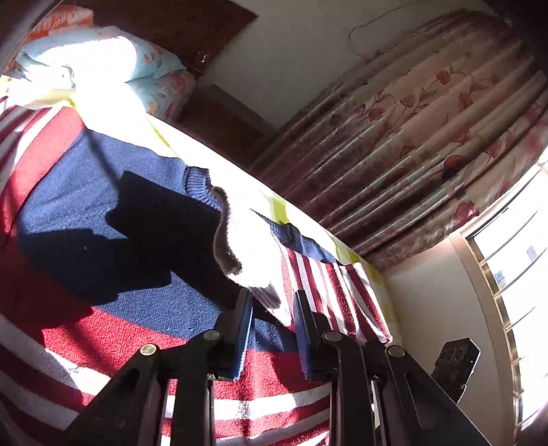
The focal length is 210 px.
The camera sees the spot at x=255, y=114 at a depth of 134.6 cm.
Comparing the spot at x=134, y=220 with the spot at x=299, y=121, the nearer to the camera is the spot at x=134, y=220.
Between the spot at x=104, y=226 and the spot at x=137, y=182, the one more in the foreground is the spot at x=104, y=226.
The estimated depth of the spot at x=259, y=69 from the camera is 110.1 cm.
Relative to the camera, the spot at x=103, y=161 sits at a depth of 13.0 cm.
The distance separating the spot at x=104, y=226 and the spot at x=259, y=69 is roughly 149.5 cm.
